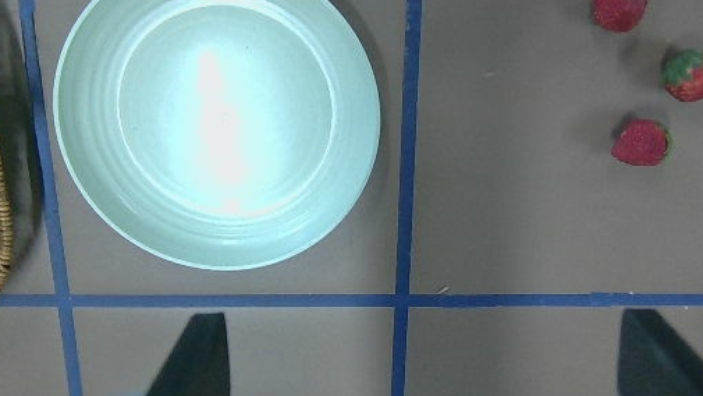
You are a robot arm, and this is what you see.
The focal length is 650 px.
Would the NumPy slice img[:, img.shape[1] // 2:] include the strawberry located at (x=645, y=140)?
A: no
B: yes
B
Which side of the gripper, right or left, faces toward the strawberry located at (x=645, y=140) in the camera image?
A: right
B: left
A
